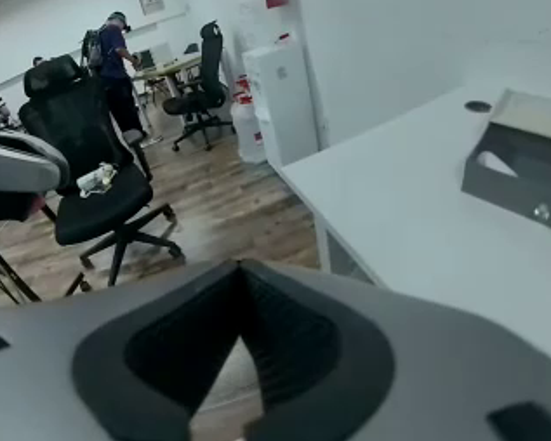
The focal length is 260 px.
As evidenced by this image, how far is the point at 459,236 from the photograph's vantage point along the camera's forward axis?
12.74 inches

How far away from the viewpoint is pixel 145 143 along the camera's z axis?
2.684m

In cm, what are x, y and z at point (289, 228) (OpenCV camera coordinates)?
(7.3, 4.2, 141.9)

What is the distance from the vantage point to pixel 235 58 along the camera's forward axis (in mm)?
2365

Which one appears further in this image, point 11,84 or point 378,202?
point 11,84

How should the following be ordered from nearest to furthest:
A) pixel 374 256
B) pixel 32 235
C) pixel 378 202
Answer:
pixel 374 256 < pixel 378 202 < pixel 32 235

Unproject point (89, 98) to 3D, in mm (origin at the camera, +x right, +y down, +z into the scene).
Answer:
(-1028, -614, 1121)

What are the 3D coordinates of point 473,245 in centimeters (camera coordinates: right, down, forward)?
(24.6, 4.6, 30.9)

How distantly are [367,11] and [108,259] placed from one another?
5.986ft

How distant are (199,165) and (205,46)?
3.830 ft

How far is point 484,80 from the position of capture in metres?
0.542

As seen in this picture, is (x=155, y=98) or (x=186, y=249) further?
(x=155, y=98)

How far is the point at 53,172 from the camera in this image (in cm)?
16.0

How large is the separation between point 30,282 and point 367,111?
7.266 ft

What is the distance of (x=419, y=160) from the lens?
442 millimetres

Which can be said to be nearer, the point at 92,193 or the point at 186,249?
the point at 92,193

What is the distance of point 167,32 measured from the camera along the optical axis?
3760 mm

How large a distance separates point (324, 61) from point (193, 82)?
155.4 cm

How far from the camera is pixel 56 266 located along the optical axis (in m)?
1.465

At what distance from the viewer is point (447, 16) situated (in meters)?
0.509

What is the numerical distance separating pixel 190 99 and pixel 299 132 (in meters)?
1.193

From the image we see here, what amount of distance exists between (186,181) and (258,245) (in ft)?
3.022

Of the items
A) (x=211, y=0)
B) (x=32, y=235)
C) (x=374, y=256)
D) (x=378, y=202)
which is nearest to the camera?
(x=374, y=256)
